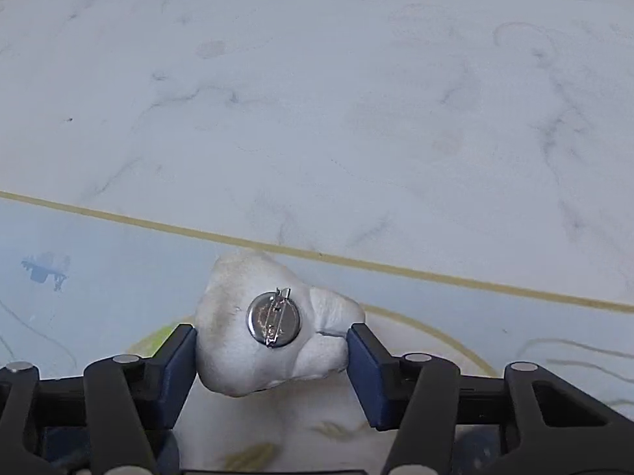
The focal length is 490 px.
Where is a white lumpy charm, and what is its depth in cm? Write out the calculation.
Location: (238, 362)
Edges: (249, 393), (296, 275)
Apparent size = √((296 − 249)² + (393 − 275)²) = 127 px
Physical size ≈ 3.7 cm
Distance = focal length × physical size ÷ apparent size = 490 × 3.7 ÷ 127 = 14.3 cm
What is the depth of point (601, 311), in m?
0.190
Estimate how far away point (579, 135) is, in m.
0.235
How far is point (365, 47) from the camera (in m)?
0.290
